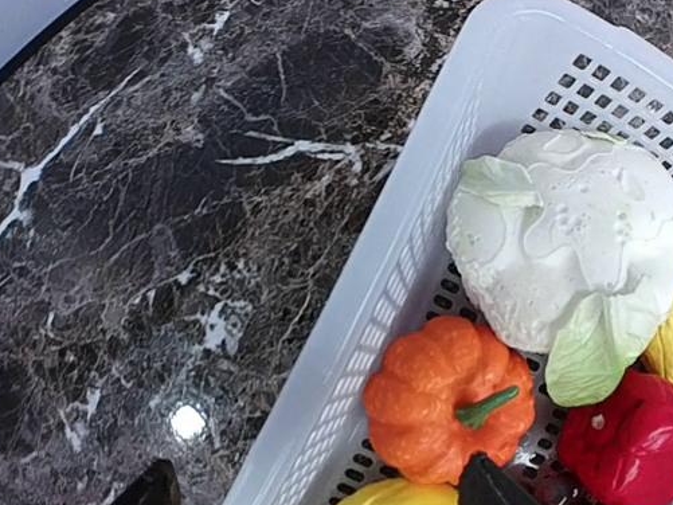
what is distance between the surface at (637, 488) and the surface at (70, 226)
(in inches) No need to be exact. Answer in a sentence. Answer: Taking depth into account, the surface at (637, 488) and the surface at (70, 226) are 13 in apart.
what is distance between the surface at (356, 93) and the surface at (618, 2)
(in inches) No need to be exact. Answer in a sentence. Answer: Taking depth into account, the surface at (356, 93) and the surface at (618, 2) are 9 in apart.
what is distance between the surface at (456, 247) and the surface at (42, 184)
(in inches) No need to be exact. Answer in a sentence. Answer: Taking depth into account, the surface at (456, 247) and the surface at (42, 184) are 10 in apart.
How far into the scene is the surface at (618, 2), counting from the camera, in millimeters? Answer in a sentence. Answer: Seen from the camera, the surface at (618, 2) lies at a depth of 279 mm.
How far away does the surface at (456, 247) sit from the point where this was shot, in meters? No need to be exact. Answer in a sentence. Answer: Seen from the camera, the surface at (456, 247) lies at a depth of 0.19 m.
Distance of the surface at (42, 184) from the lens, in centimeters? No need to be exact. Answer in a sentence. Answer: The z-distance from the camera to the surface at (42, 184) is 25 cm.
